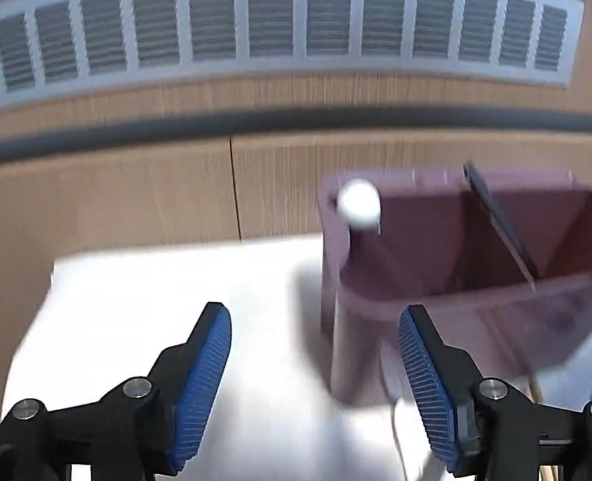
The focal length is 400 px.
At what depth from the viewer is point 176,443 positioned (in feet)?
0.23

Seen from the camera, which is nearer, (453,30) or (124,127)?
(453,30)

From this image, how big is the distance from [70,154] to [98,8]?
12.1 centimetres

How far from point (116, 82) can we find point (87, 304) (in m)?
0.17

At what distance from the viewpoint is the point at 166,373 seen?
8.4 cm

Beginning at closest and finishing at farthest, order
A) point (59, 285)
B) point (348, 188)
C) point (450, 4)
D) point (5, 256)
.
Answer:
point (348, 188) < point (450, 4) < point (59, 285) < point (5, 256)

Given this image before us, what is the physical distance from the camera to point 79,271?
0.988 feet

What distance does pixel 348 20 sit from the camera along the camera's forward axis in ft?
0.75

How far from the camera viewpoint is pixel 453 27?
0.767 ft

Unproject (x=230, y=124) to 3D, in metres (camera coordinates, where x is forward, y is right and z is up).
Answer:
(0.277, -0.048, 0.084)

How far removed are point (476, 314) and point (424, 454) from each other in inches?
3.86

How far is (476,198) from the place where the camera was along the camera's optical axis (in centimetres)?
20.2

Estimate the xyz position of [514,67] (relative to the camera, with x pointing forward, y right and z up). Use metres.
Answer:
(0.256, 0.174, 0.135)

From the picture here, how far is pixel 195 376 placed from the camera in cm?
8.5

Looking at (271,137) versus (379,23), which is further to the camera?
(271,137)

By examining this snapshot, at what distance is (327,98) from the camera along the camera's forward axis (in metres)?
0.26

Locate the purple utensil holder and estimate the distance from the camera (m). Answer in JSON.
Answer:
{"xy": [555, 312], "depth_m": 0.164}

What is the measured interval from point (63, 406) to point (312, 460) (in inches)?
6.29
